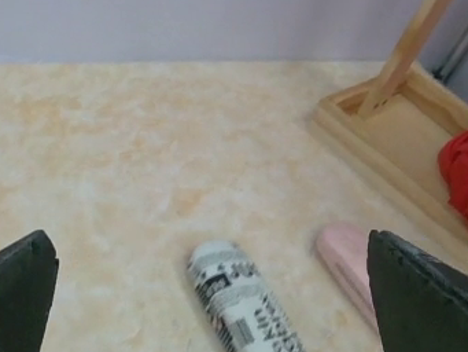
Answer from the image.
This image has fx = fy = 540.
* **the pink case at (x=341, y=244) horizontal side vs hand:** right
* **axial distance tip to the pink case at (x=341, y=244) (cm):** 23.0
